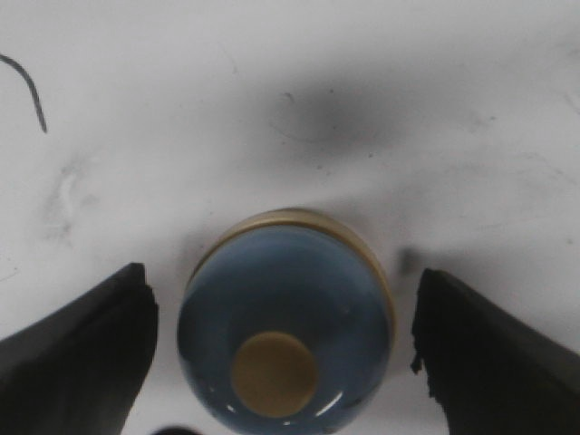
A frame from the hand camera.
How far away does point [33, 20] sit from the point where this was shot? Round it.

About 0.15 metres from the camera.

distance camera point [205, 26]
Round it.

Around 0.14 metres.

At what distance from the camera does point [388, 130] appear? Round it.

Roughly 0.14 metres from the viewpoint.

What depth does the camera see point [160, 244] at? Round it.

Maybe 0.15 metres.

